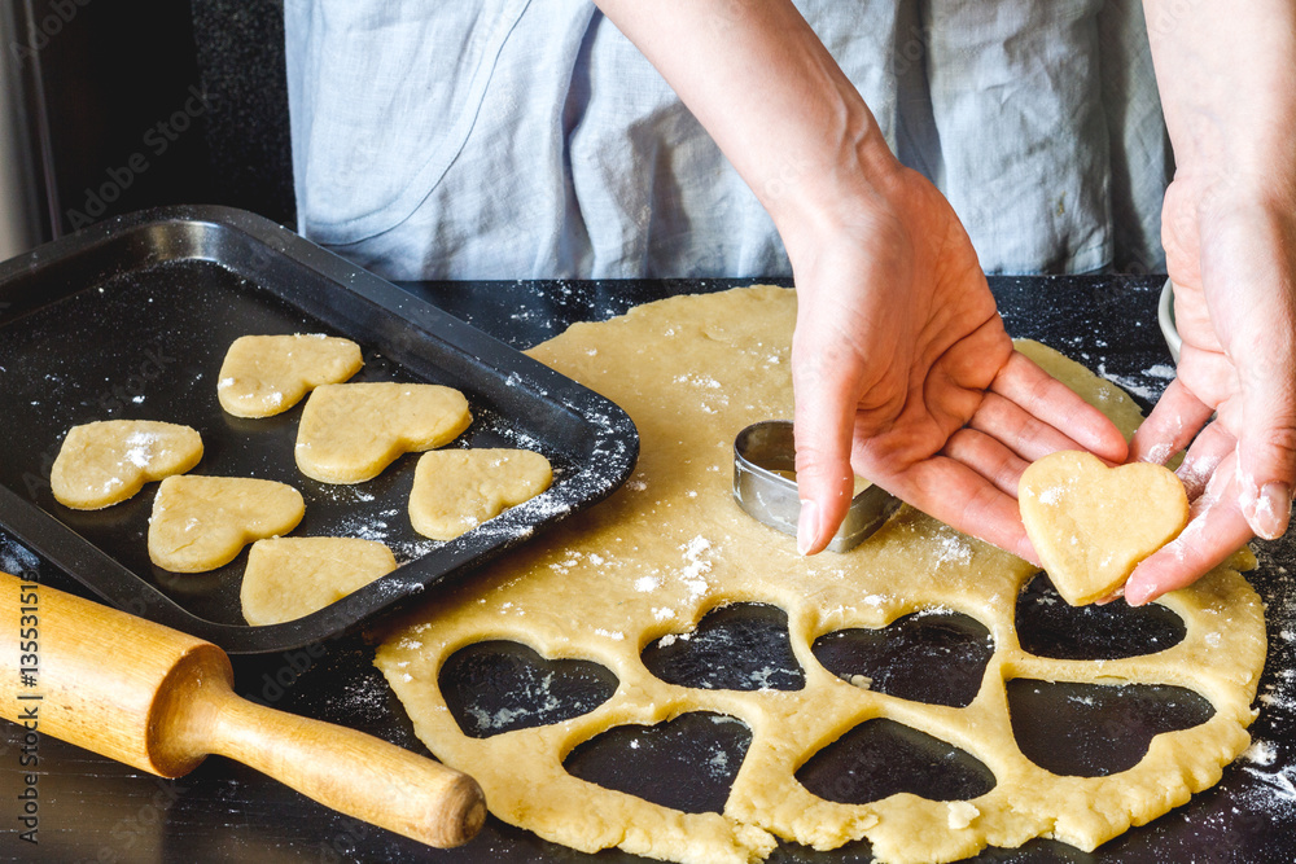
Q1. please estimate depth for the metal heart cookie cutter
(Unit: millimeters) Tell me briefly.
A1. Roughly 596 mm from the viewpoint.

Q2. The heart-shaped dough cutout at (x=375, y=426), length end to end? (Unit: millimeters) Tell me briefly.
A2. Somewhere around 63 mm.

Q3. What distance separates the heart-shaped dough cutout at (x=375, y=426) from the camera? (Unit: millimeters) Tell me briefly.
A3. 639 mm from the camera.

